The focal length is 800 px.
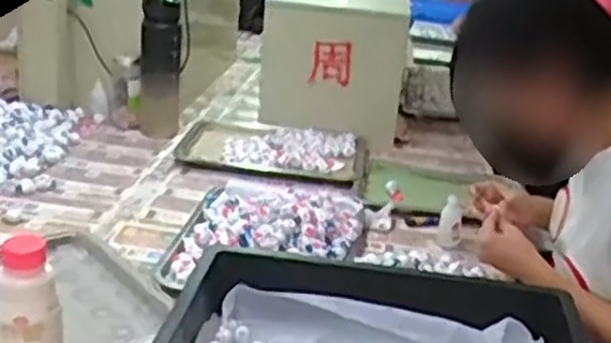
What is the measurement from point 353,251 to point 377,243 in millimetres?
79

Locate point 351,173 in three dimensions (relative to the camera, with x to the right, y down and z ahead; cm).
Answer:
(8.1, 0.3, 142.8)

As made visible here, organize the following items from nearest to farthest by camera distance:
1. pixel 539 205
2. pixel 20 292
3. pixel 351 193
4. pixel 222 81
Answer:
pixel 20 292 → pixel 539 205 → pixel 351 193 → pixel 222 81

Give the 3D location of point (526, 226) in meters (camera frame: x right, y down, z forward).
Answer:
(0.333, 0.083, 1.200)

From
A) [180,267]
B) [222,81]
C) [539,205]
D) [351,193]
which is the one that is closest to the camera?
[180,267]

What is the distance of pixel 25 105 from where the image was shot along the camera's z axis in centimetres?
149.6

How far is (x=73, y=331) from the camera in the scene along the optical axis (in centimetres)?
95.9

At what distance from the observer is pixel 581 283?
42.07 inches

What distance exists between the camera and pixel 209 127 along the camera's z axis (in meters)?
1.615

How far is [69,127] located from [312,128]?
472mm

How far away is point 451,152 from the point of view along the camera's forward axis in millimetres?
1610

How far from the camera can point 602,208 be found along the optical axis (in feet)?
3.228

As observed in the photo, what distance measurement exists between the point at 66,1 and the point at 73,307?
2.639ft

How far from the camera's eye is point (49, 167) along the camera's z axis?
1371 millimetres

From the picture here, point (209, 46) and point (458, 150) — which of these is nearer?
point (458, 150)

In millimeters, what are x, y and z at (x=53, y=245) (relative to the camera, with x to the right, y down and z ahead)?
(-351, 104, 1126)

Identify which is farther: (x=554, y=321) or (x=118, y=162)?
(x=118, y=162)

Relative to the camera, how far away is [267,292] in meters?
0.988

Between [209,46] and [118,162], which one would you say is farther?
[209,46]

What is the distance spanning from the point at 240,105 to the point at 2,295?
1057 mm

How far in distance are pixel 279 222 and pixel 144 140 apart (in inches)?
19.67

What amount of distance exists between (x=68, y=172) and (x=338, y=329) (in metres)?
0.630

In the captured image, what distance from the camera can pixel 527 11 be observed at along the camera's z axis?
3.469ft
